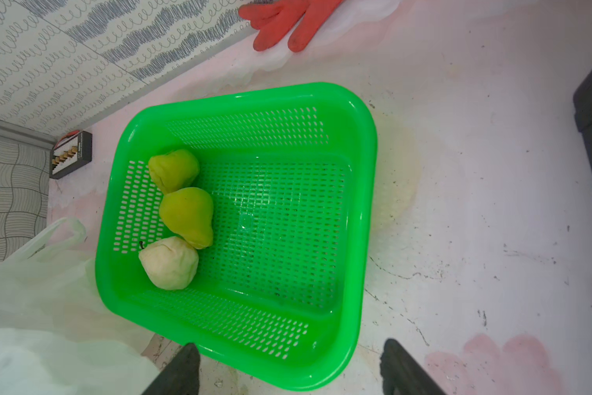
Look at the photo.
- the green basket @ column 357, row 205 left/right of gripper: Right.
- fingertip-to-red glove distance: 43 cm.
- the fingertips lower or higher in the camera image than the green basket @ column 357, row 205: Lower.
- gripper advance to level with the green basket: 14 cm.
